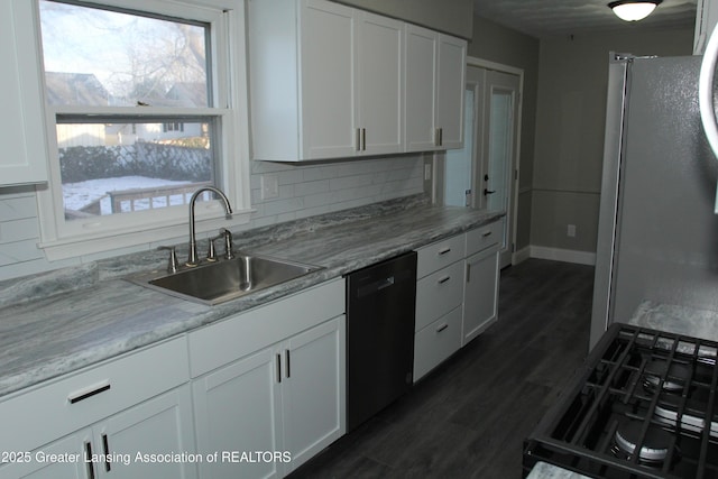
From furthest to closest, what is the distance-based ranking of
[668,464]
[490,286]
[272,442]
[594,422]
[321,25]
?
[490,286] → [321,25] → [272,442] → [594,422] → [668,464]

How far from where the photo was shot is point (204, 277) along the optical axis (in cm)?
255

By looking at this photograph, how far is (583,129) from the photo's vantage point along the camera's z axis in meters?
6.06

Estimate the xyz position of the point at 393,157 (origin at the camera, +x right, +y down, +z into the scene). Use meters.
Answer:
(0.24, -0.56, 3.96)

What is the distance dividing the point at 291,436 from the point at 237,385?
1.43ft

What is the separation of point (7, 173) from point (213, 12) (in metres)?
1.33

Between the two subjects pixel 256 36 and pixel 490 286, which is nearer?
pixel 256 36

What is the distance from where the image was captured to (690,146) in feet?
7.41

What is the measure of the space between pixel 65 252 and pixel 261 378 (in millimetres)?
885

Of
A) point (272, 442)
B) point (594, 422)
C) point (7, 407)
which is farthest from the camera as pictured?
point (272, 442)

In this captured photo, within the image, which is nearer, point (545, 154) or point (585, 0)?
point (585, 0)

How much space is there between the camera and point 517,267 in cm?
613

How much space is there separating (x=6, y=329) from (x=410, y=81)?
2.50 m

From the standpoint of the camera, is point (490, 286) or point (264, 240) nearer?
point (264, 240)

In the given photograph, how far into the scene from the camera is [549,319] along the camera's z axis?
15.1ft

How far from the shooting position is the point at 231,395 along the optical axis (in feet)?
6.81

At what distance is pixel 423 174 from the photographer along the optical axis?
4.33m

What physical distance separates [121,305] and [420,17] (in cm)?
241

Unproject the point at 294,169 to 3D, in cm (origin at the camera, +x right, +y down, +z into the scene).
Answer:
(-35, -38, 315)

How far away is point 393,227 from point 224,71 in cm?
131

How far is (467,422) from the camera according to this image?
302cm

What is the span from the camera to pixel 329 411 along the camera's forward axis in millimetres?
2570

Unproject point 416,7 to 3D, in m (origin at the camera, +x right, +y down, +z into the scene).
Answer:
(0.34, -1.36, 3.38)
